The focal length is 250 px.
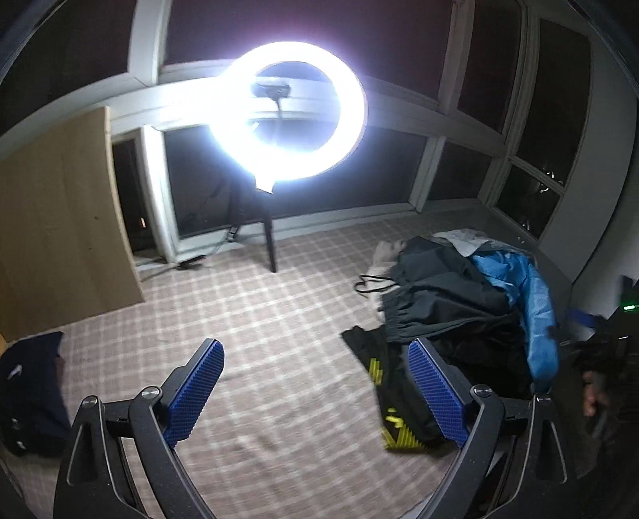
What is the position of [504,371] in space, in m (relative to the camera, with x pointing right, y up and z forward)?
(0.337, -0.182, 0.319)

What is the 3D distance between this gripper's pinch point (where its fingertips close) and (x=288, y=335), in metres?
0.321

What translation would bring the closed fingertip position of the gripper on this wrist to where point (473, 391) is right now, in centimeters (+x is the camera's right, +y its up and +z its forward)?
(5.5, -0.8, -6.5)

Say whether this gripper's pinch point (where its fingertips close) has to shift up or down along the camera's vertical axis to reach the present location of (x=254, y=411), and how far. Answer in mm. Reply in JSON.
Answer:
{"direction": "down", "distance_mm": 179}

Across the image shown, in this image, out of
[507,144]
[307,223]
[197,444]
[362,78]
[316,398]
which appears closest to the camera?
[197,444]

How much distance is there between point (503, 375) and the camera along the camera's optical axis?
12.43 inches

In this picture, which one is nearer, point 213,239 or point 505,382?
point 505,382

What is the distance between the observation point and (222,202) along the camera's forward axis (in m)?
0.592

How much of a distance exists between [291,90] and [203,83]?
174 mm

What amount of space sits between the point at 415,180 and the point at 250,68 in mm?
798

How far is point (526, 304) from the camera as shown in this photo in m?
0.403

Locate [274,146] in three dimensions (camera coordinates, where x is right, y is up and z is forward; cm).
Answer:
(-8.5, 24.6, 44.2)

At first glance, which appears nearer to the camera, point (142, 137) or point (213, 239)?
point (142, 137)

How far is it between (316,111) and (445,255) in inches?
16.14

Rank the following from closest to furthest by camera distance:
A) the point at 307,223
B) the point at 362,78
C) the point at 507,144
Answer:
1. the point at 362,78
2. the point at 307,223
3. the point at 507,144

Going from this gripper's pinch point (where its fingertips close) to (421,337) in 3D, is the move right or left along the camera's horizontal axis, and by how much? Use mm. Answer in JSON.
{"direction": "right", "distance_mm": 187}

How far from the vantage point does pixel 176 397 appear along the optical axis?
2.58 inches

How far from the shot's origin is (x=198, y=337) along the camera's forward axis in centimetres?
39.9

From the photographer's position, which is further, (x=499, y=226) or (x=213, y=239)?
(x=499, y=226)

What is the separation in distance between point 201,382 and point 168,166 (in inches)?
21.10

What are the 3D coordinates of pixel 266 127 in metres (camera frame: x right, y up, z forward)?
(-0.103, 0.289, 0.430)

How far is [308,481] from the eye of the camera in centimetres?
24.8

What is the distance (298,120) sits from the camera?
439 millimetres

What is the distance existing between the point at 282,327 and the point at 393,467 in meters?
0.318

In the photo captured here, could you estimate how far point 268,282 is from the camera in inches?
20.79

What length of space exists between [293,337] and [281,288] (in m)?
0.125

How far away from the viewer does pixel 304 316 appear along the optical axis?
18.65 inches
